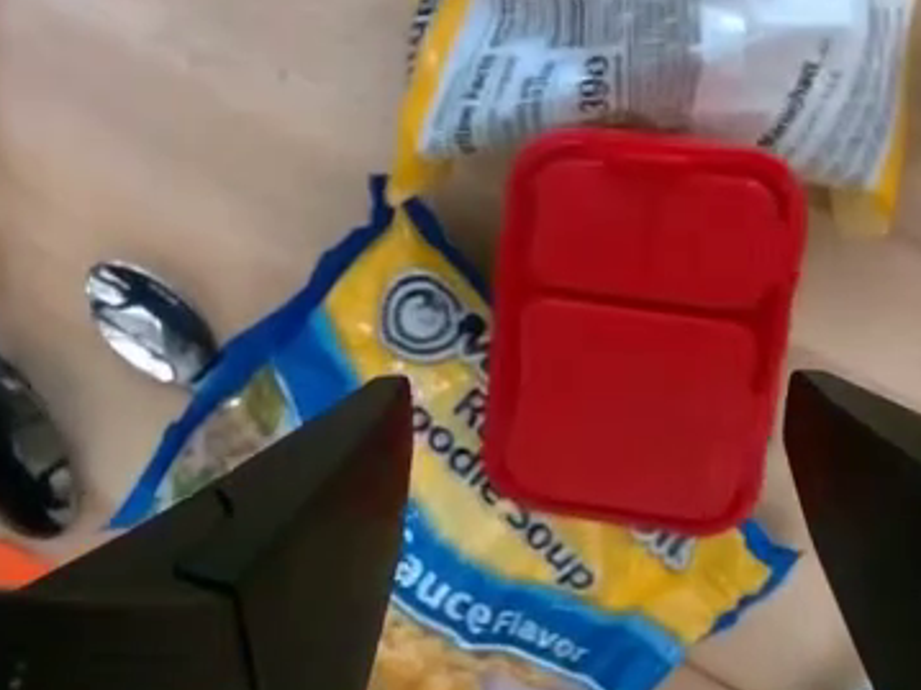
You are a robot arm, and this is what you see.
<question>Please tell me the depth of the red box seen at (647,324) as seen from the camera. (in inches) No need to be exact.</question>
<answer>Roughly 5 in from the viewpoint.</answer>
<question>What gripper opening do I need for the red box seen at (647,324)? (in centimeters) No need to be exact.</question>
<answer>Roughly 5 cm.</answer>
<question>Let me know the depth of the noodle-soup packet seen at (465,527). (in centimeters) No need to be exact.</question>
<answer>It's roughly 19 cm from the lens.</answer>
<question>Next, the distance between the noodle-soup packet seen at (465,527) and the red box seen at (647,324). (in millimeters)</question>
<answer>Approximately 83 mm.</answer>
